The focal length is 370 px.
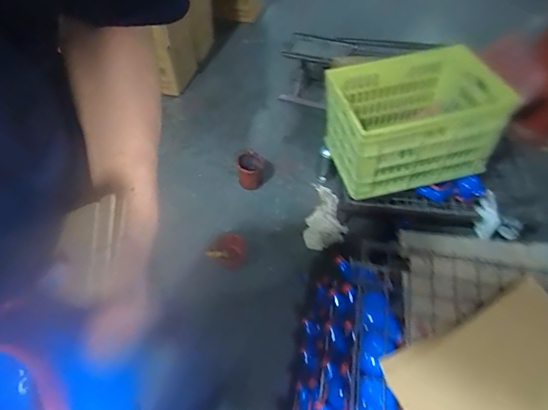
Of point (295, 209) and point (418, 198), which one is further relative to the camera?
point (295, 209)

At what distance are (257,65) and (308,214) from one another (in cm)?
100.8

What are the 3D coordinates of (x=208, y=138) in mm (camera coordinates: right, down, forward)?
(-308, -314, 1771)

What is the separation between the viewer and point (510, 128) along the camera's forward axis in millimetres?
1622

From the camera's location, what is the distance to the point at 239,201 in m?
1.49

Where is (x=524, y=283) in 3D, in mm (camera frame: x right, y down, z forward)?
(489, 153, 732)

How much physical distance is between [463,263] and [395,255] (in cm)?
13.8

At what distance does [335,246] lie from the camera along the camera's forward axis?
131.5cm

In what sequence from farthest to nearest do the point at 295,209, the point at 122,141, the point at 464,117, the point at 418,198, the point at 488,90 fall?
the point at 295,209, the point at 418,198, the point at 488,90, the point at 464,117, the point at 122,141

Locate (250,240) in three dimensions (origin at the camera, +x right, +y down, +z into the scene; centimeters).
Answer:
(-8.3, 12.8, 133.8)

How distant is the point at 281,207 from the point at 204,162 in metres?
0.44

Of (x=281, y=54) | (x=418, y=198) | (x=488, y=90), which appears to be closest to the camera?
(x=488, y=90)

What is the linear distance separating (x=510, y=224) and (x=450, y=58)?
563mm

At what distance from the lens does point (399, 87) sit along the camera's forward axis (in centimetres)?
135.5

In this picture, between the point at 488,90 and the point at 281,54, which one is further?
the point at 281,54

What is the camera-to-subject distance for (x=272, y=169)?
5.150 feet

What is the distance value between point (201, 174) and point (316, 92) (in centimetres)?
75.3

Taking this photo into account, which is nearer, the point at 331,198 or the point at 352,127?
the point at 352,127

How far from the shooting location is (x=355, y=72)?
129.0cm

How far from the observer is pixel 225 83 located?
2.13 metres

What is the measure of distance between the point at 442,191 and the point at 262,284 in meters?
0.68

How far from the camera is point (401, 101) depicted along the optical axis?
137.3cm

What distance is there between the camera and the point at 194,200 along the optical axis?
1540mm
